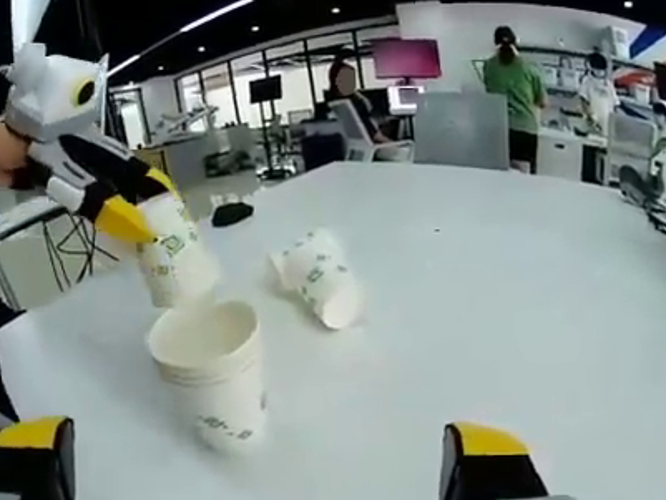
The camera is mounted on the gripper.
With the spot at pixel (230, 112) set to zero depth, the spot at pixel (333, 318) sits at -194.4 inches.
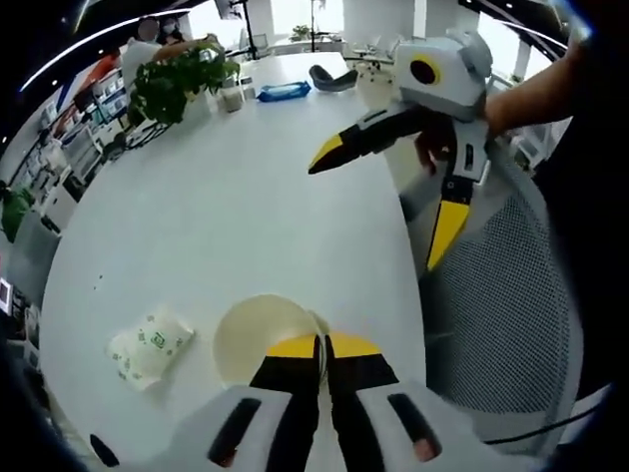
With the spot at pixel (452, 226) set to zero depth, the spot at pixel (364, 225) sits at 7.0 inches.
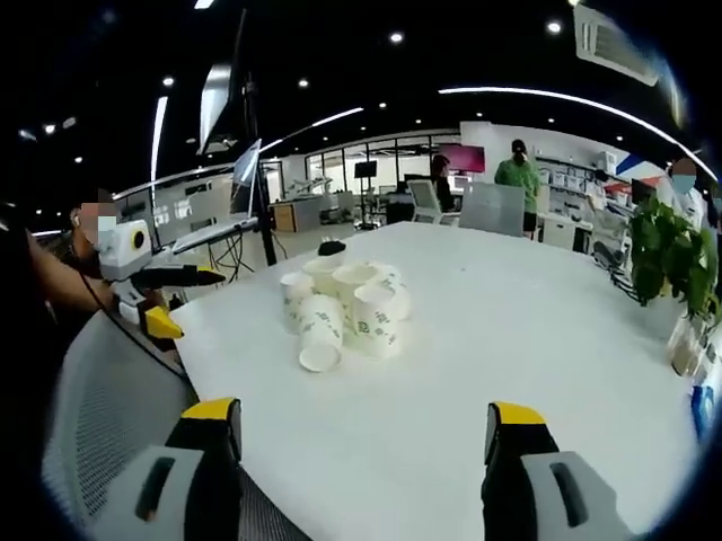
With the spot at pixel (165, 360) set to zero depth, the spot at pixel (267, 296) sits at 10.0 inches.
